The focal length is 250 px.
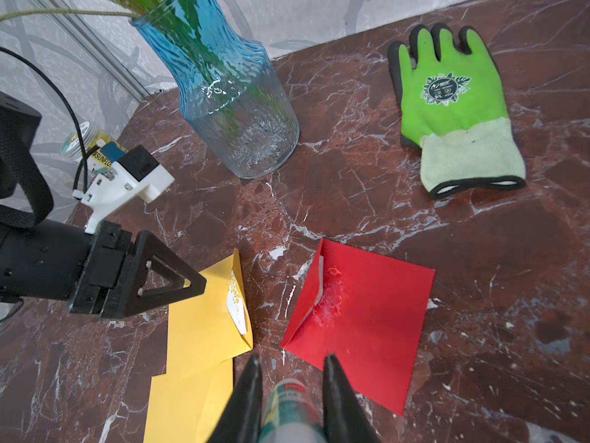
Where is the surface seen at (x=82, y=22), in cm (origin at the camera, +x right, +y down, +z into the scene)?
(-49.0, -42.8, 56.6)

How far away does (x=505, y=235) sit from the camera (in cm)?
21.1

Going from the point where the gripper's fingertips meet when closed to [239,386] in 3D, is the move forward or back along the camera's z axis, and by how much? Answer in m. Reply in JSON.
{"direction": "back", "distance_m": 0.022}

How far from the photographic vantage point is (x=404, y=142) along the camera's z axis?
28.3 cm

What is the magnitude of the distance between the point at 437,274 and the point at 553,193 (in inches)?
4.40

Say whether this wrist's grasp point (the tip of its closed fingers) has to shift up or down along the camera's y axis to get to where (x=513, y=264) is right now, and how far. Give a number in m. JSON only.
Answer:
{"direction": "up", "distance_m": 0.020}

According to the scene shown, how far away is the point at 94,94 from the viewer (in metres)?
0.622

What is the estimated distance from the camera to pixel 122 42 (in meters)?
0.595

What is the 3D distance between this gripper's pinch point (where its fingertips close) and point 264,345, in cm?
16.9

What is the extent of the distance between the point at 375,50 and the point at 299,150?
191 millimetres

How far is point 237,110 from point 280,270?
17.2 centimetres

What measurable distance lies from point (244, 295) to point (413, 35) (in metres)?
0.372

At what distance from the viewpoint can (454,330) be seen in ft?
0.643

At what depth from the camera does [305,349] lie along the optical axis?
0.228m

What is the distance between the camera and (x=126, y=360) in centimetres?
30.6

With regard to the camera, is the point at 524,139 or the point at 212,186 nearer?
the point at 524,139

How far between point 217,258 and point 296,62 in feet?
1.163

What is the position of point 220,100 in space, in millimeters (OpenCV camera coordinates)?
(-80, -120, 263)

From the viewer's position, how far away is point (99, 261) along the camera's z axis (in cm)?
18.5

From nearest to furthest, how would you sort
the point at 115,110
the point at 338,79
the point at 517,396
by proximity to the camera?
the point at 517,396 < the point at 338,79 < the point at 115,110

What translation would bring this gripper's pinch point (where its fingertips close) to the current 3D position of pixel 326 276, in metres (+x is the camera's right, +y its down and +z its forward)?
(0.032, 0.000, 0.155)

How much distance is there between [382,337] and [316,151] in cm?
22.3

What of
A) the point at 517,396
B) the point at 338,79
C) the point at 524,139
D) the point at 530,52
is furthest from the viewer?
the point at 338,79

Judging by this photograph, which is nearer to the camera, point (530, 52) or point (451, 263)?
point (451, 263)

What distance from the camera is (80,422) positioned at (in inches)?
11.51

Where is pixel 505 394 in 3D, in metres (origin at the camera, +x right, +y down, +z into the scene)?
(0.142, 0.109, 0.170)

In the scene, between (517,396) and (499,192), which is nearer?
(517,396)
